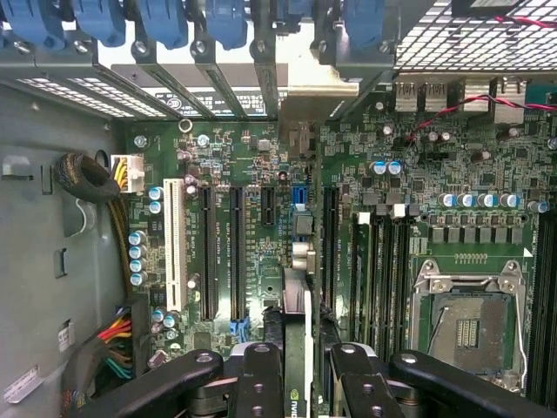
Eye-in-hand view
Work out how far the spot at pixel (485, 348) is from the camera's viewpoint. 9.2 inches
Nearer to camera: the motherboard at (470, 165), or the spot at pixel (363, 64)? the spot at pixel (363, 64)
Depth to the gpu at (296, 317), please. 5.2 inches
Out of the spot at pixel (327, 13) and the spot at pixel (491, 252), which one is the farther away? the spot at pixel (491, 252)
